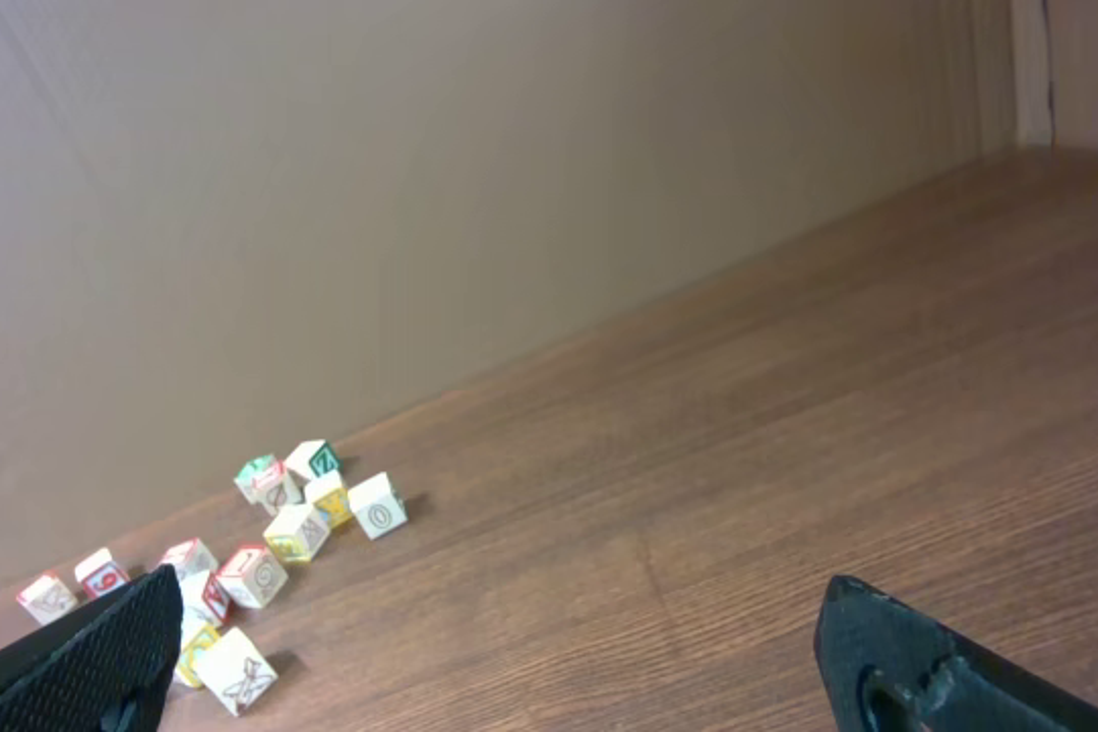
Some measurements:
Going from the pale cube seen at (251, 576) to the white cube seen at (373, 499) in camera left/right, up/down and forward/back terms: 0.08 m right, 0.05 m up and 0.01 m forward.
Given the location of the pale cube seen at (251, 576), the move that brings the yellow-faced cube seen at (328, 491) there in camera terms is 0.04 m left, 0.05 m down and 0.05 m back.
